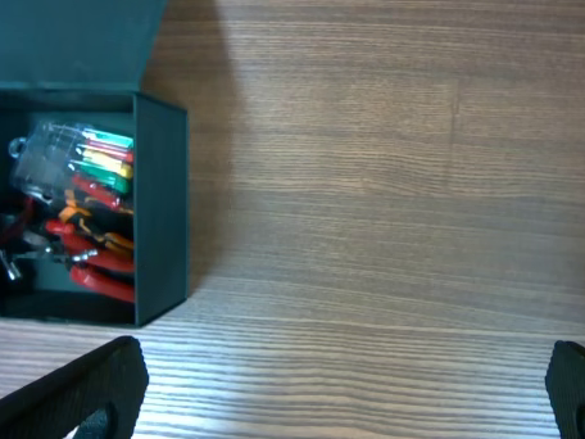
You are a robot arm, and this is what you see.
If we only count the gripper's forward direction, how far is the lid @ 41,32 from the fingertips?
11.1 inches.
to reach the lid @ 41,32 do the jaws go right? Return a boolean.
False
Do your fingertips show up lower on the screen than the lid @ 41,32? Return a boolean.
True.
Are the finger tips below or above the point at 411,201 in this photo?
Below.
